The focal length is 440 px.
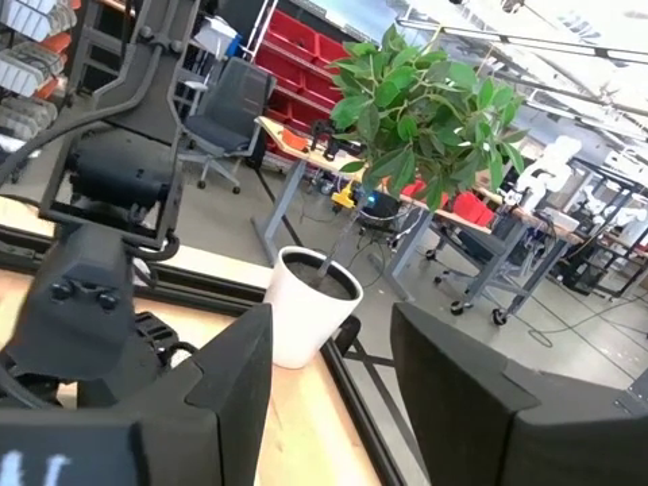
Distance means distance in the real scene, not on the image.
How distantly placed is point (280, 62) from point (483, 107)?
161.81 inches

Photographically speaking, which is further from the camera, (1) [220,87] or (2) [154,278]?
(1) [220,87]

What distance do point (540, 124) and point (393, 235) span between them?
292.9cm

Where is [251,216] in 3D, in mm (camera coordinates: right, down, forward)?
(-589, -212, 3467)

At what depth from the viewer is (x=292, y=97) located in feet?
14.19

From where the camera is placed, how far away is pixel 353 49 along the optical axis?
0.51 meters

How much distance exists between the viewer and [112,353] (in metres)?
0.24

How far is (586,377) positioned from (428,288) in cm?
144.4

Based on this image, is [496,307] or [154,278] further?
[496,307]

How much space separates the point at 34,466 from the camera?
0.03m

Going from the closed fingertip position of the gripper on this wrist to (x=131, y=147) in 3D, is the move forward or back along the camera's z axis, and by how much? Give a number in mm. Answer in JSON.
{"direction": "forward", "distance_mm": 162}

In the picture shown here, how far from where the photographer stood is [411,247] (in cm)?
351.2

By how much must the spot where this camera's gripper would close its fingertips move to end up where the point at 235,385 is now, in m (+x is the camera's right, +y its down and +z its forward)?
(-0.015, 0.003, -0.045)

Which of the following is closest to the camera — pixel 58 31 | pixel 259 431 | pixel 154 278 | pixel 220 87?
pixel 259 431

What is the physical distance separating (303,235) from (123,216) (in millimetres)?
3149

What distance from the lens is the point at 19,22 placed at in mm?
1990

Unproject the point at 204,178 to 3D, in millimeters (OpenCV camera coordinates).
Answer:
(-1033, -552, 3665)

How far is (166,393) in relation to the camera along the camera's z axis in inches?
2.38

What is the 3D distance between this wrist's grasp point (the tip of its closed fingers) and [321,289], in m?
0.48

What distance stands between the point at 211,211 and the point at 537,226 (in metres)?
2.55

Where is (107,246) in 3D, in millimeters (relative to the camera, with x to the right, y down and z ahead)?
(-124, 2, 238)

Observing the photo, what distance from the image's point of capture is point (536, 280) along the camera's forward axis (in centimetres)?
374.6

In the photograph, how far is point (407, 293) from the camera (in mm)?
3512

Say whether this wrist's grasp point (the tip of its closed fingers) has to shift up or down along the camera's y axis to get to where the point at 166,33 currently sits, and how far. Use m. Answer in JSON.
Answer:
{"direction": "up", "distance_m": 0.174}

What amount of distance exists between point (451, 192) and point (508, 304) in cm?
394.1

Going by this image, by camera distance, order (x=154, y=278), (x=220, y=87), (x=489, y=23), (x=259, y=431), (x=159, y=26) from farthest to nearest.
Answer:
(x=489, y=23), (x=220, y=87), (x=154, y=278), (x=159, y=26), (x=259, y=431)

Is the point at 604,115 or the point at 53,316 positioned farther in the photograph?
the point at 604,115
